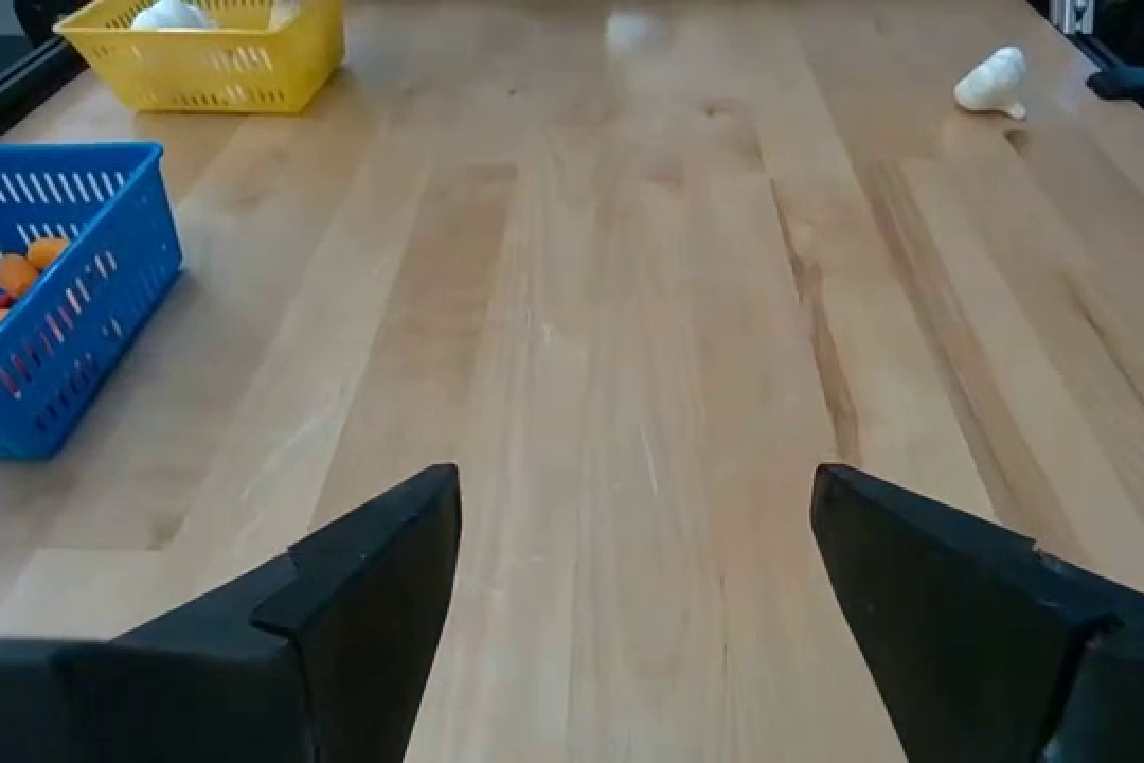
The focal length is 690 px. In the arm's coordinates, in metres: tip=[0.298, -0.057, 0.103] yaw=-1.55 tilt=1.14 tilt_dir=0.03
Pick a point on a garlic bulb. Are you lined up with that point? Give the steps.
Garlic bulb: at (990, 85)
Spot straight below the gripper: (619, 745)
Offset right in the image ≈ 0.232 m
Offset up in the image ≈ 0.349 m
Image right, in the arm's axes = (cos(yaw), sin(yaw)) = (cos(-1.55), sin(-1.55)) = (0.021, -1.000)
Image up, in the arm's axes = (-sin(yaw), cos(yaw)) = (1.000, 0.021)
Move = offset right · image right + offset up · image up = 0.232 · (0.021, -1.000) + 0.349 · (1.000, 0.021) = (0.354, -0.225) m
Goal = tip + move = (0.298, -0.057) + (0.354, -0.225) = (0.652, -0.282) m
Distance to move = √(0.354² + (-0.225)²) = 0.419 m
Lined up (within 0.02 m)? 0.419 ≥ 0.02, so no
